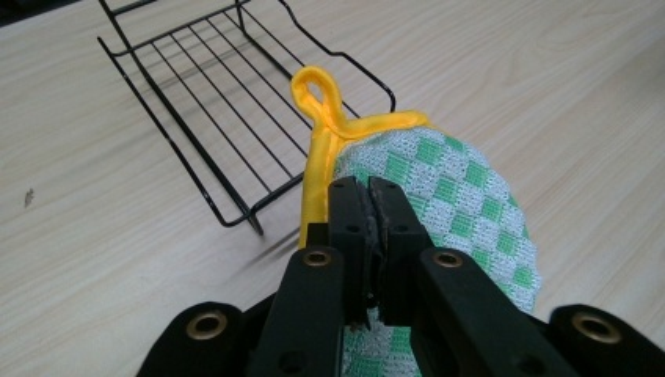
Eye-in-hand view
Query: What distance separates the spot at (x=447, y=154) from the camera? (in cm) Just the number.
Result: 14.5
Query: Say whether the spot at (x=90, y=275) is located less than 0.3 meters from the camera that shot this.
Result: Yes
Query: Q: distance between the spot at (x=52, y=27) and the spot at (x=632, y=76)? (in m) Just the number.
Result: 0.586
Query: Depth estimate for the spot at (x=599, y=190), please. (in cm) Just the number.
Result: 26.9
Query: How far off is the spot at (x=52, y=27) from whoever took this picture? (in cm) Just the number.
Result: 34.6
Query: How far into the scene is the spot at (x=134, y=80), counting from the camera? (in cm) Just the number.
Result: 31.1
